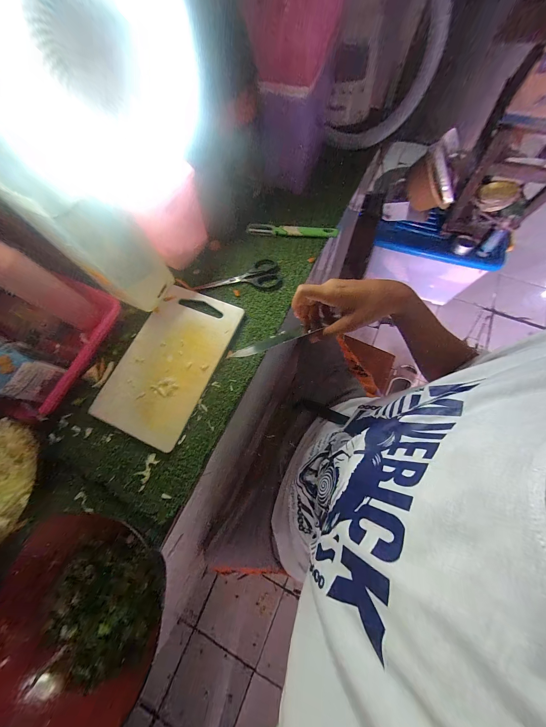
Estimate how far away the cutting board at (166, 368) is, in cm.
37.7
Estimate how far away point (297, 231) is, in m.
0.450
